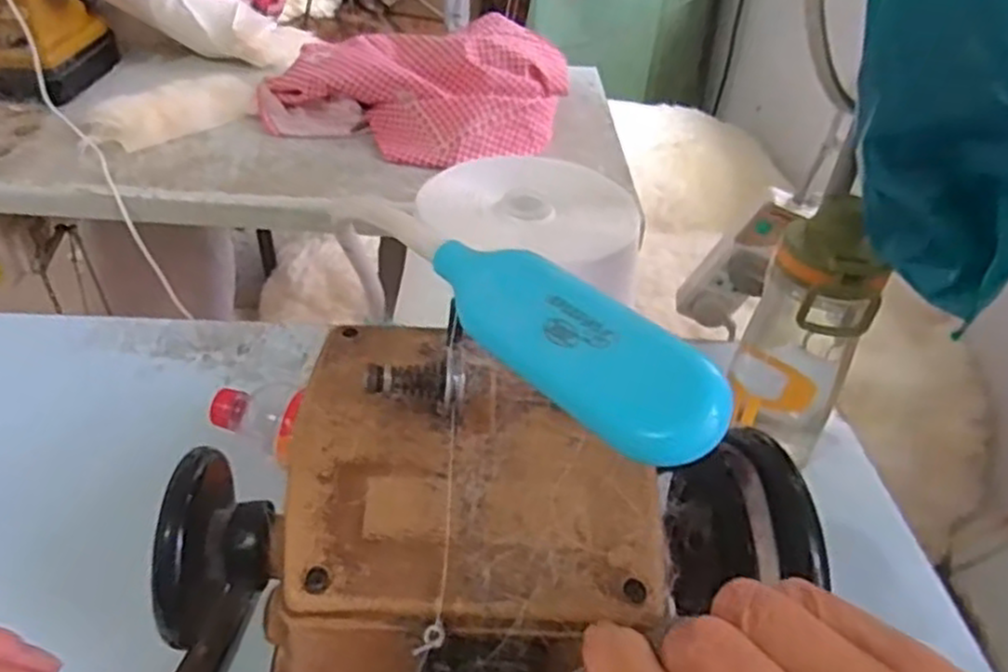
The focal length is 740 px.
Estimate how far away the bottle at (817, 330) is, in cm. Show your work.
Edge pixels: (857, 196), (752, 427)
Real size: about 17.6 cm
Apparent size = sqrt((857 - 752)^2 + (427 - 196)^2) = 254 px
Distance from the camera = focal length * real size / apparent size = 740 * 17.6 / 254 = 51.3 cm
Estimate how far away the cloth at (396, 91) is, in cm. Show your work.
Edge pixels: (260, 121), (568, 73)
Real size: about 43.4 cm
Apparent size = sqrt((568 - 260)^2 + (121 - 73)^2) = 312 px
Distance from the camera = focal length * real size / apparent size = 740 * 43.4 / 312 = 102.9 cm
